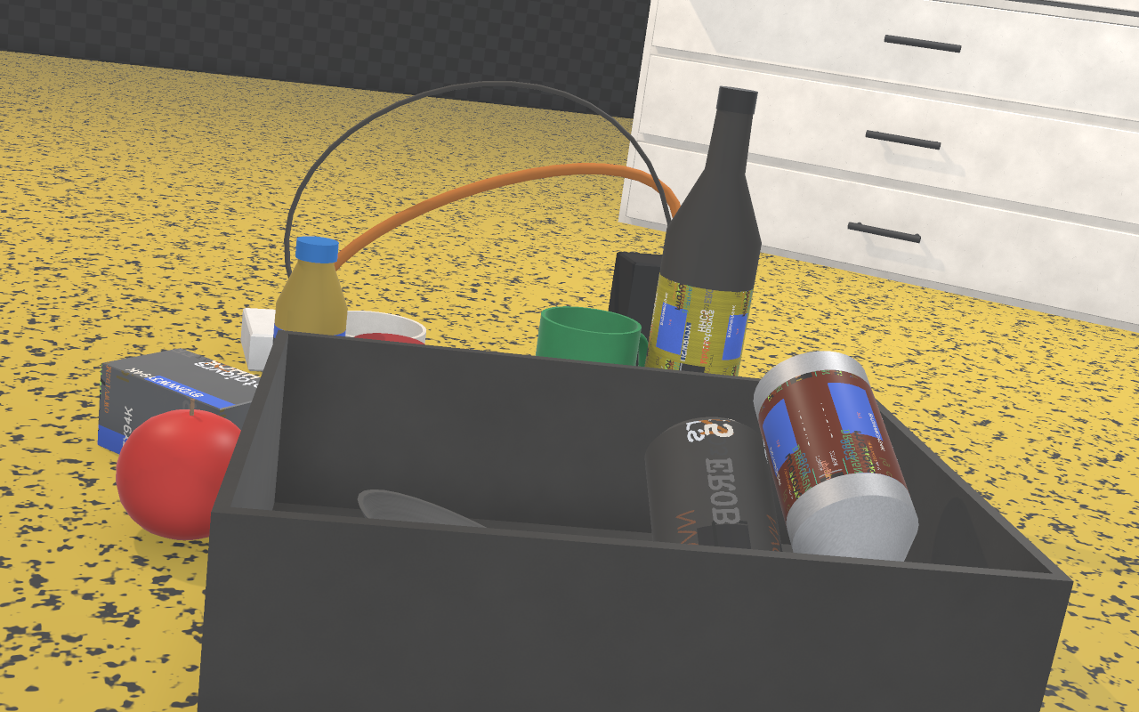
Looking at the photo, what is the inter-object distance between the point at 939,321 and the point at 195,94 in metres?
2.027

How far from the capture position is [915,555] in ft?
2.578

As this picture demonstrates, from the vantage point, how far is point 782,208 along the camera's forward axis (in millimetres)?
2057

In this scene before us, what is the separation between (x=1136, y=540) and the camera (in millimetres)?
1044

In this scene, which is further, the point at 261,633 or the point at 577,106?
the point at 577,106

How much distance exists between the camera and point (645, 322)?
1.270 meters

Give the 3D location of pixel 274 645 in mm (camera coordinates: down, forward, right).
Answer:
(129, 586, -131)

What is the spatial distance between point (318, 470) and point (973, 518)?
1.372ft

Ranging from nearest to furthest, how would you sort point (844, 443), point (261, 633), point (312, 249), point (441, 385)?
point (261, 633), point (844, 443), point (441, 385), point (312, 249)

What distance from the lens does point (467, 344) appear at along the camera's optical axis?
1.329m

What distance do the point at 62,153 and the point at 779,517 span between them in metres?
1.566

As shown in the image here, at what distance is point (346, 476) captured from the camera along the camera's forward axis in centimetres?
87.7

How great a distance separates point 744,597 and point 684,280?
44.6 centimetres

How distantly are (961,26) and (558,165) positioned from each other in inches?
35.18

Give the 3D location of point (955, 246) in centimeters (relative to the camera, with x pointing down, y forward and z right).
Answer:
(-16.4, 195.6, 57.4)

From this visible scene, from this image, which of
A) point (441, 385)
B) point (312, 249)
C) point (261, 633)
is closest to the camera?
point (261, 633)

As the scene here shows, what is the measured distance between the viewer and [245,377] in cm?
93.2

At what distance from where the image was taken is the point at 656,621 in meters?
0.605

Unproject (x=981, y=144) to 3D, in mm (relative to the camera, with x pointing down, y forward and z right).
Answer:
(-308, 1914, 599)

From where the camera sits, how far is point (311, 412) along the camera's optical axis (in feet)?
2.827

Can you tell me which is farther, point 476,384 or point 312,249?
point 312,249

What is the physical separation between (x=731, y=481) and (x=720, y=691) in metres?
0.117

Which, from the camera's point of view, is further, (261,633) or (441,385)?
(441,385)
